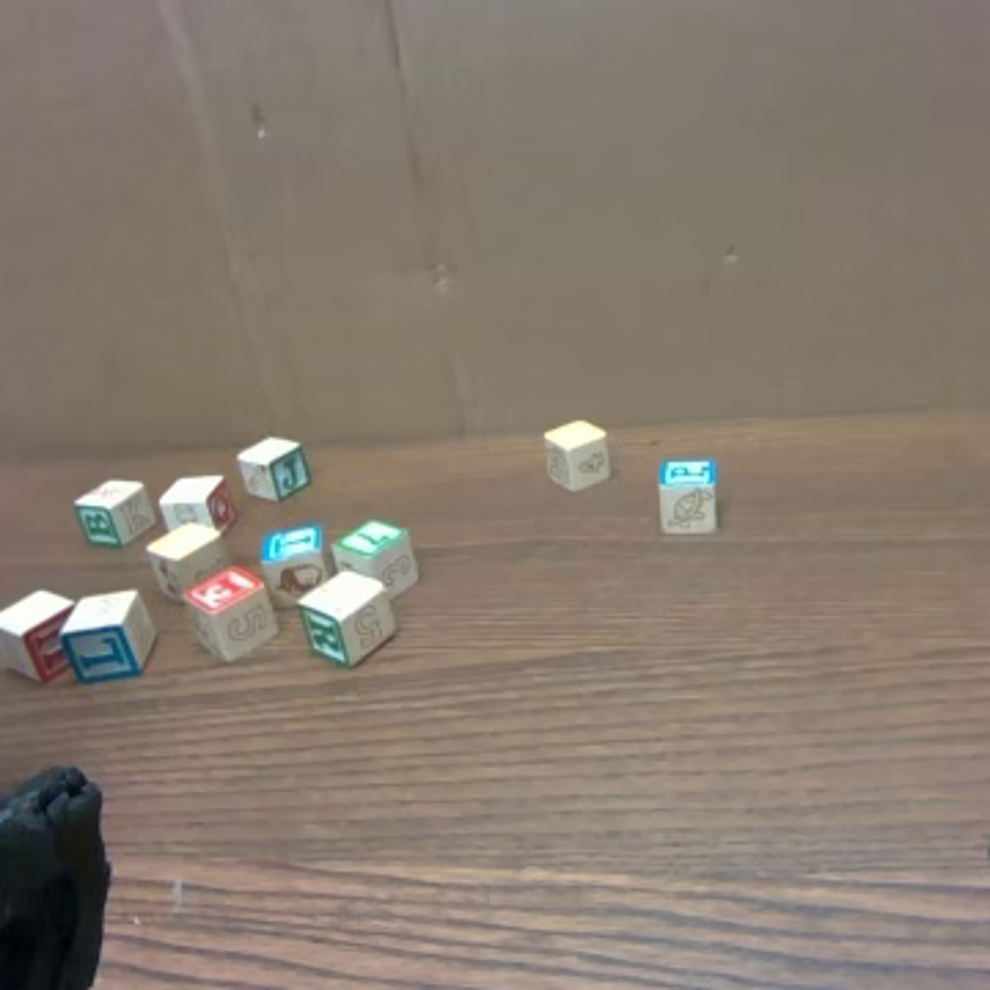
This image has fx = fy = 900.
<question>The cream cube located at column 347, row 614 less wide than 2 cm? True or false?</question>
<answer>false</answer>
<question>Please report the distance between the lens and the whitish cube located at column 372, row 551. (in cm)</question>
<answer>45.1 cm</answer>
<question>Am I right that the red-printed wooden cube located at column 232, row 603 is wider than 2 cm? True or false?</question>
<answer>true</answer>
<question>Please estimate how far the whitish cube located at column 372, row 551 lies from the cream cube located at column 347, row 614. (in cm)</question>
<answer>5.0 cm</answer>
